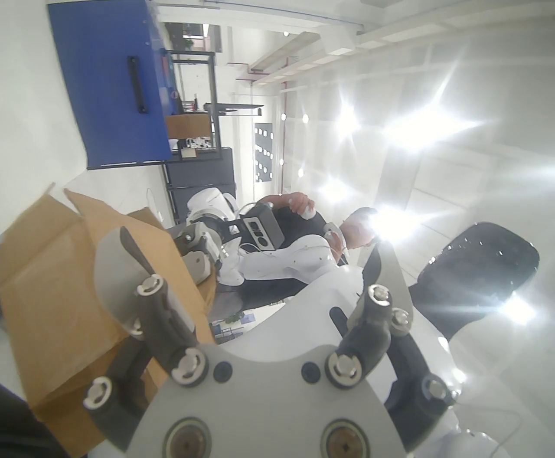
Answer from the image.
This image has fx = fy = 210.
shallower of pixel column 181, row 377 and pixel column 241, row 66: pixel column 181, row 377
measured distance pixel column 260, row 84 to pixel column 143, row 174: 6.03 metres
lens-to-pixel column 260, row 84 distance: 7.21 metres
